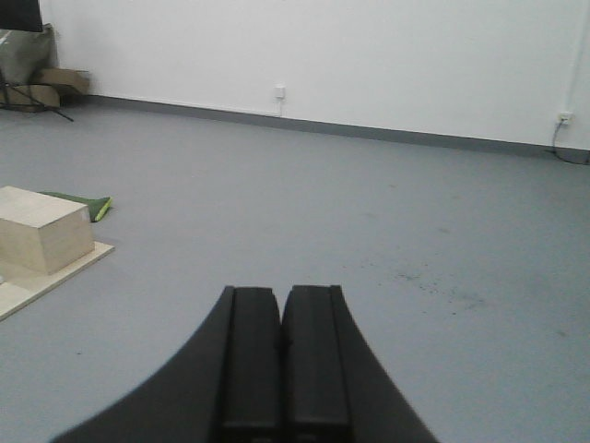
Tell me how far into the scene the spot at pixel (315, 160) sits, measured from the camera. [m] Number only. 3.18
Range to the spot at pixel (363, 312)? [m] Number only. 1.61
I want to know how far the spot at pixel (454, 329) is from the camera. [m] Number only. 1.53
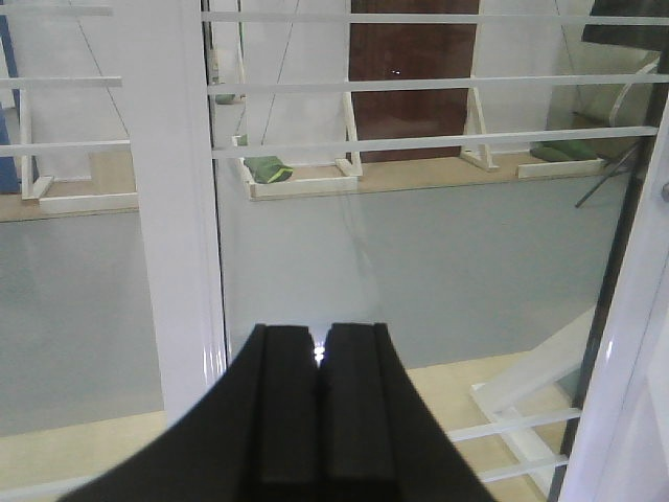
Tell me how far into the scene the spot at pixel (484, 75) sits, measured from the camera. [m] Number only. 0.59
Range to the spot at pixel (522, 107)? [m] Number only. 0.62
I want to know how far the spot at pixel (382, 23) is from the camera. [m] Number only. 0.54
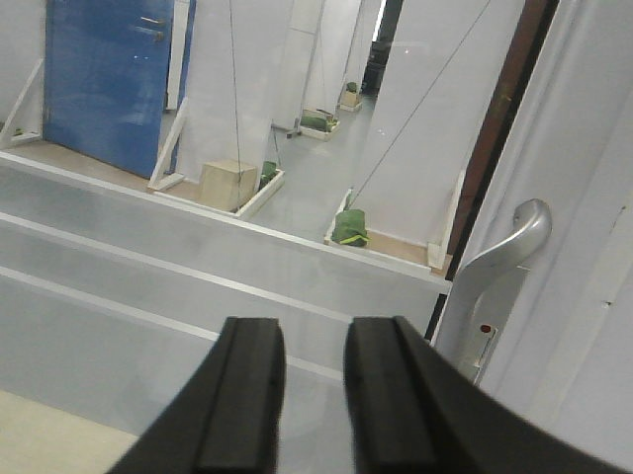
Tell me how far into the scene the spot at pixel (318, 276) sits, measured from the camera. [m] Number only. 0.48
Range to the spot at pixel (599, 145)? [m] Number only. 0.38
I want to know how far the spot at pixel (600, 336) is from the camera. [m] Number only. 0.44
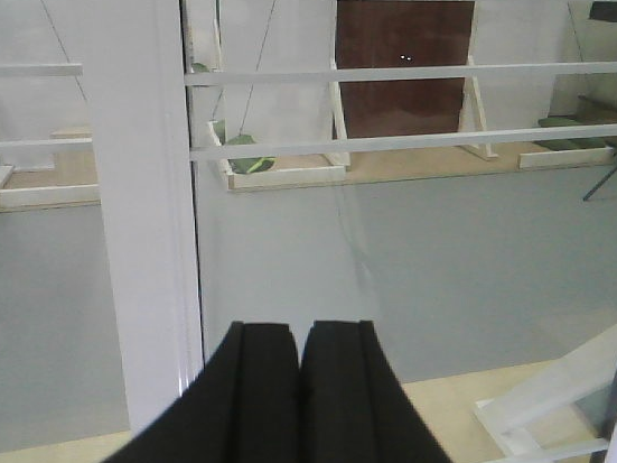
Tell me how far into the scene the spot at pixel (392, 314) sits, measured from the camera. [m] Number only. 0.64
Range to the spot at pixel (330, 444)? [m] Number only. 0.08
I want to know how far the spot at pixel (9, 187) is from the camera. [m] Number only. 0.47
